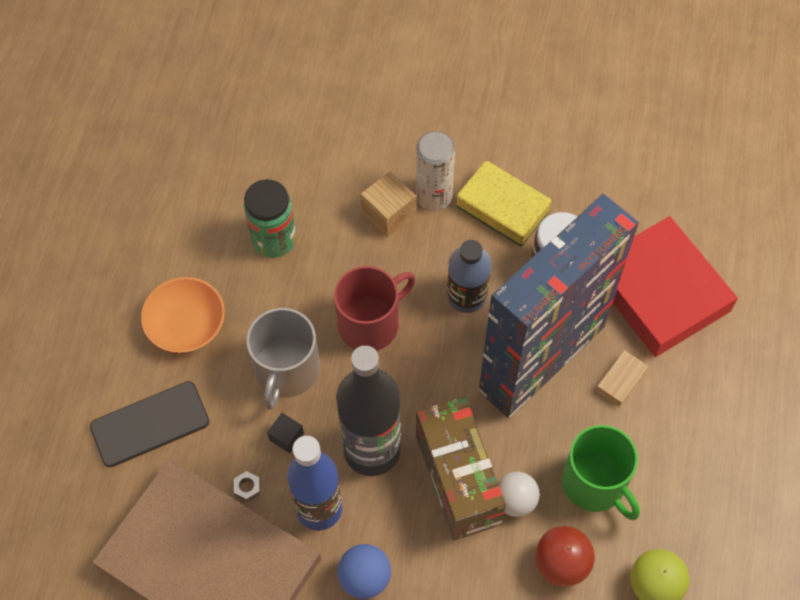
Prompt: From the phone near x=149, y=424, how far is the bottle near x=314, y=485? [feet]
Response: Approximately 1.0 ft.

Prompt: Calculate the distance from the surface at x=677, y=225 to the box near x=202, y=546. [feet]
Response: Approximately 2.6 ft.

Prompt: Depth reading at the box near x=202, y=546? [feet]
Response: Approximately 5.2 ft.

